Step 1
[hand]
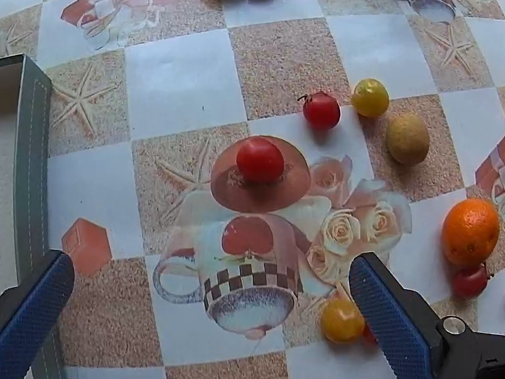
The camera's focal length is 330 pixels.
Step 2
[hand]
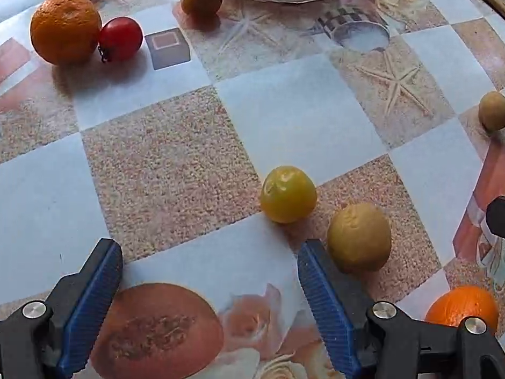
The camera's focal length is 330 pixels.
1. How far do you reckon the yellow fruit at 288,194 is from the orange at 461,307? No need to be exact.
0.09 meters.
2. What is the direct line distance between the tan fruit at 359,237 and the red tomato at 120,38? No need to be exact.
0.13 meters.
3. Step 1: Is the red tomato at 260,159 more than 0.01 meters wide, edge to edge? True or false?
True.
